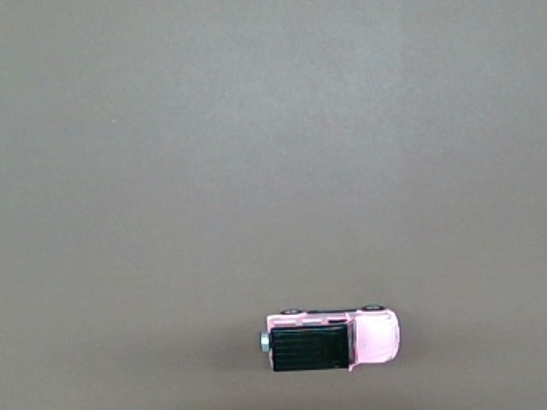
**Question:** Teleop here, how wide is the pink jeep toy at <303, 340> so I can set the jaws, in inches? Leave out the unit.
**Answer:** 2.1

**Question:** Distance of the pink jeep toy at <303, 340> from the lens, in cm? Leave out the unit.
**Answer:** 54.1

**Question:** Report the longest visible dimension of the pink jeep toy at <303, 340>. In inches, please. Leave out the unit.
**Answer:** 5.1

